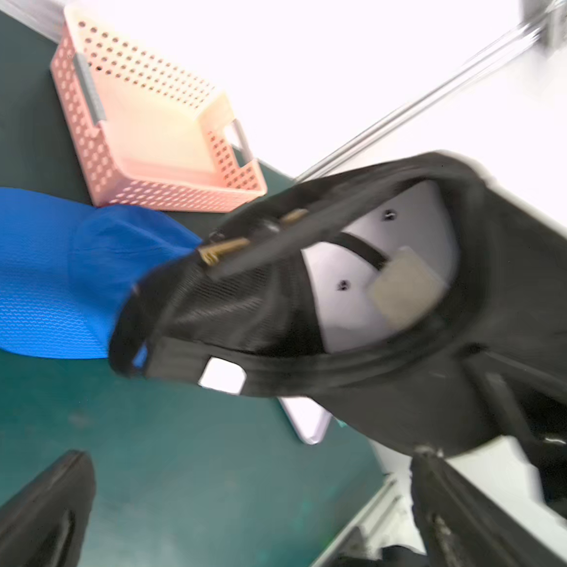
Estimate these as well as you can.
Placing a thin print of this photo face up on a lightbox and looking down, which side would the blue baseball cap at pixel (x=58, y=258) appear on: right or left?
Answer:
left
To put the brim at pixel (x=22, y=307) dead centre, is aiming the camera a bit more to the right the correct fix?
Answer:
no
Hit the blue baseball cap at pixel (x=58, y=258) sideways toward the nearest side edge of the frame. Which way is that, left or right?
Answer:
left
